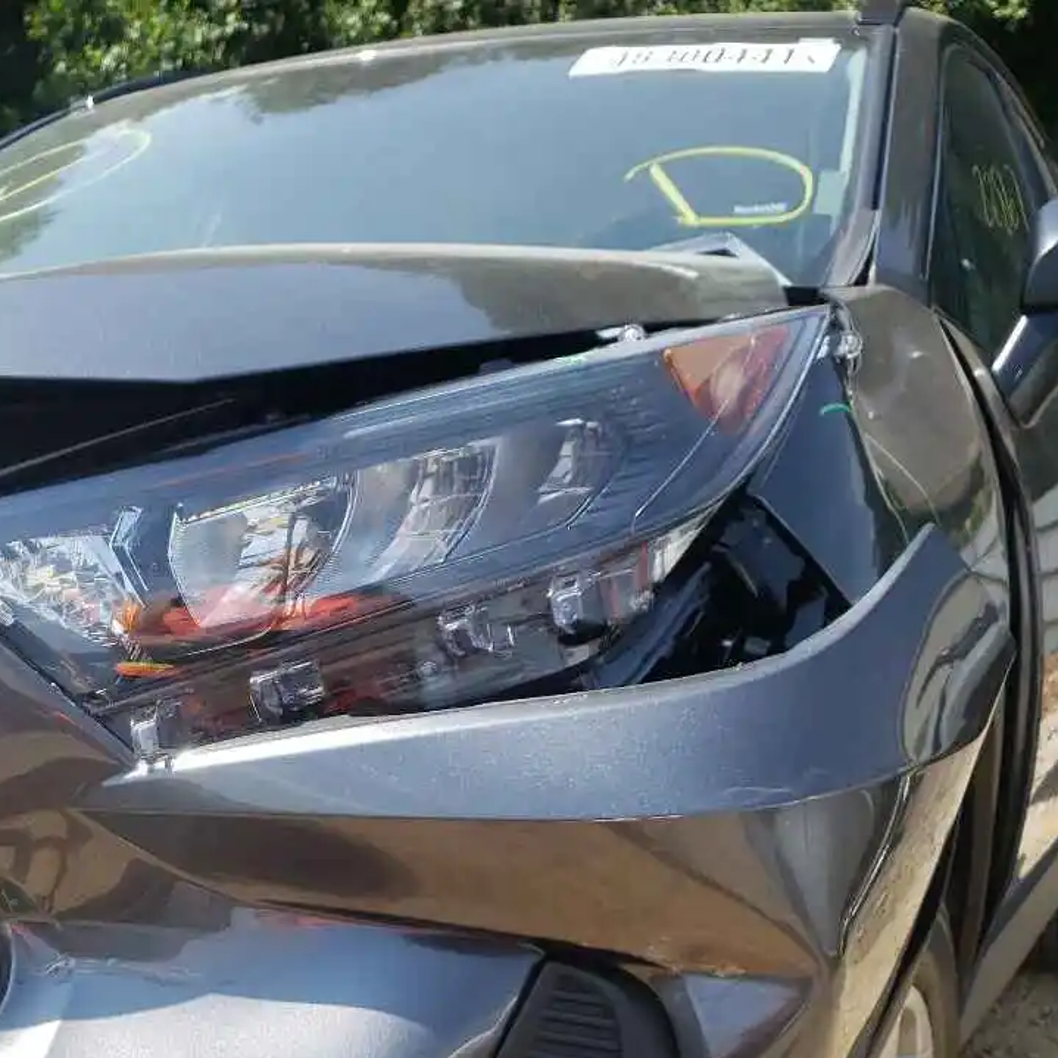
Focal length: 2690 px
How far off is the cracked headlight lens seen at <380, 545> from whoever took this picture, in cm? 187.7 centimeters.
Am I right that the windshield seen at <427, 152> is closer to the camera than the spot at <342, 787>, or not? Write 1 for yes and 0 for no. 0
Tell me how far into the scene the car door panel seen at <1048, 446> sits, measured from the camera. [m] Around 2.854 meters.
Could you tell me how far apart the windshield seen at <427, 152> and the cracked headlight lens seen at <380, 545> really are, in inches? About 47.8 inches apart.
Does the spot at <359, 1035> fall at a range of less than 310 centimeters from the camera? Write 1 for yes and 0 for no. 1
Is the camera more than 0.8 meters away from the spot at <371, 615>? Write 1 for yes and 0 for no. 1
